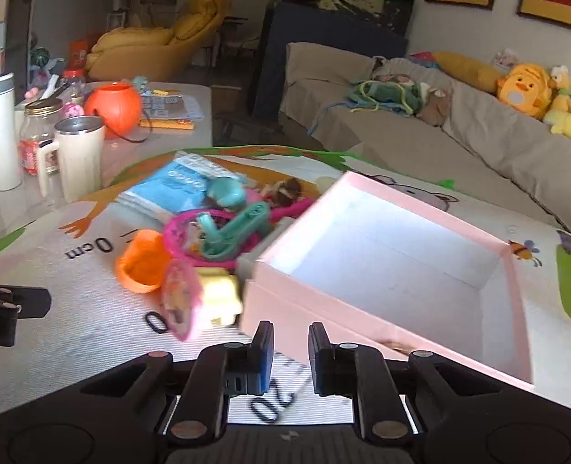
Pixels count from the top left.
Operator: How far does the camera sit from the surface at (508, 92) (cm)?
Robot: 119.8
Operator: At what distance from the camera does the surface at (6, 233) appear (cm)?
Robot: 41.9
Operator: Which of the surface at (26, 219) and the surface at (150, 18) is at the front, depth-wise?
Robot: surface at (26, 219)
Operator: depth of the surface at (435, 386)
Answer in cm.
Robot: 6.7
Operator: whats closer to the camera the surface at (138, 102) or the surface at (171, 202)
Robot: surface at (171, 202)
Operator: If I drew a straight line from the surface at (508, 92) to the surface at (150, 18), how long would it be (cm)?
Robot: 393.8
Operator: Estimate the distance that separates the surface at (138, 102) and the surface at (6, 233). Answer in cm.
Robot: 46.8
